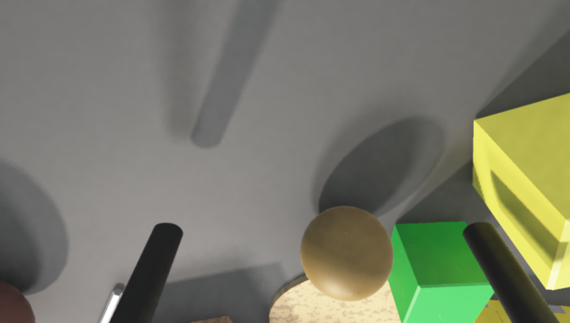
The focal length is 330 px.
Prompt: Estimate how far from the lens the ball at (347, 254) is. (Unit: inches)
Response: 5.0 in.

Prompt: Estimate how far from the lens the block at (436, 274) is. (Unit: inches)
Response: 5.6 in.

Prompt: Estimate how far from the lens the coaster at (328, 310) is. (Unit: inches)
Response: 8.2 in.

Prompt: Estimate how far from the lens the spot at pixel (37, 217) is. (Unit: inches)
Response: 6.0 in.

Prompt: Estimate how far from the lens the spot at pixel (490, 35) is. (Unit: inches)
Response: 4.3 in.

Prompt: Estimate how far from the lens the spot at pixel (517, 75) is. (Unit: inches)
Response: 4.7 in.

